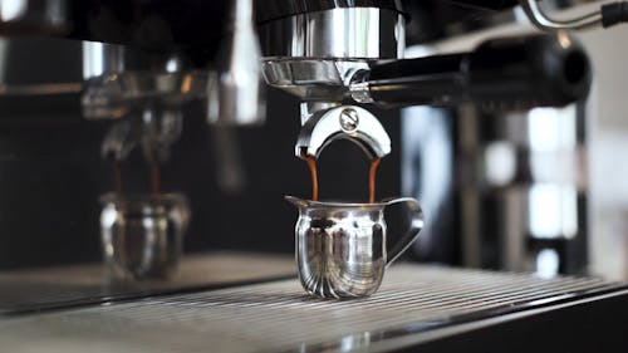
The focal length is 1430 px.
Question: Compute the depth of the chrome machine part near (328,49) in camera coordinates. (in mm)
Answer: 830 millimeters

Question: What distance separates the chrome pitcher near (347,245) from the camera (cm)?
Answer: 84.8 centimeters

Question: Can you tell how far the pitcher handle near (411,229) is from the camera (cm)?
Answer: 91.2 centimeters

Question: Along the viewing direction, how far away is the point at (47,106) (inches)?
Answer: 39.1 inches

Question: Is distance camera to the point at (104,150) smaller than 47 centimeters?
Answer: no

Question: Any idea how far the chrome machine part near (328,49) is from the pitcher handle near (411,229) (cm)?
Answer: 14.5 centimeters

